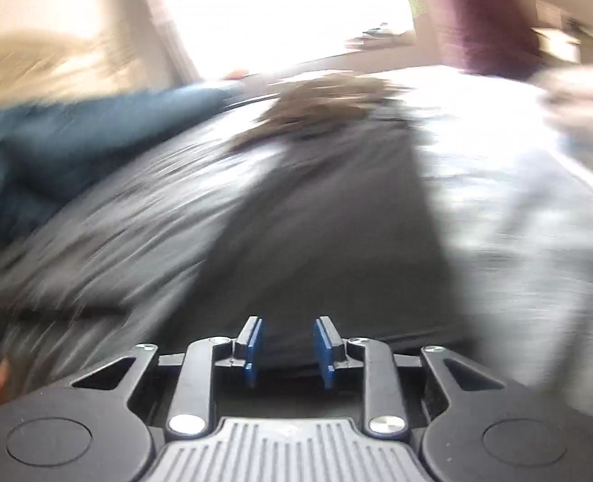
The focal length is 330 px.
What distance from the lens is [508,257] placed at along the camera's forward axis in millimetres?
218

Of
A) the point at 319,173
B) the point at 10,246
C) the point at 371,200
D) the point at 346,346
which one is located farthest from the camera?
the point at 10,246

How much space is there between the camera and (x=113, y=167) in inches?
40.83

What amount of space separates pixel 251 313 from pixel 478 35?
1.277 m

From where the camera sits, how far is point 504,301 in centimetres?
18.8

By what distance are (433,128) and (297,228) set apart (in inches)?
13.59

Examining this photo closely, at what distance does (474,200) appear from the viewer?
293mm

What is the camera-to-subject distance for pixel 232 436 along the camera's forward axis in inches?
2.10

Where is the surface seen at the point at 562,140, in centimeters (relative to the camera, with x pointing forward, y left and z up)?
(29.7, -31.5, 11.9)

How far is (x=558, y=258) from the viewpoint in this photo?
197 mm

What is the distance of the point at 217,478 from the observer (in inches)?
1.72

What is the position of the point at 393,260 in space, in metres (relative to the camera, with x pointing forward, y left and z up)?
(0.252, -0.074, -0.014)

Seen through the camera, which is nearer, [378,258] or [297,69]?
[378,258]

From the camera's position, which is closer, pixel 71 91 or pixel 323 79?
pixel 323 79

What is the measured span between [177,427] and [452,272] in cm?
21.5

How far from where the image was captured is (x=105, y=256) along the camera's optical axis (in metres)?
0.436

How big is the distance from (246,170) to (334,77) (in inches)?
15.78

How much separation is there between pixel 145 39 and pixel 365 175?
239.3 centimetres

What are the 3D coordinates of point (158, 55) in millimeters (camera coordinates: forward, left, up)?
(2055, 989, 1353)

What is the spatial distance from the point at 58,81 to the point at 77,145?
0.799 m

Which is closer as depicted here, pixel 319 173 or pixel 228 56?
pixel 319 173

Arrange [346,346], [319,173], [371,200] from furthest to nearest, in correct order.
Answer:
[319,173] > [371,200] > [346,346]

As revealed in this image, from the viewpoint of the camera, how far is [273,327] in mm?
231
